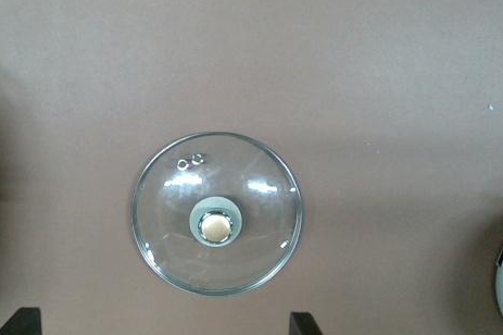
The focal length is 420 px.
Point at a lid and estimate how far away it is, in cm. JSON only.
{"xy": [216, 209], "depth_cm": 55.2}
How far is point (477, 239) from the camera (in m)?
0.601
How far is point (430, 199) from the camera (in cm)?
59.4
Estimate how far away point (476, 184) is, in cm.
58.8
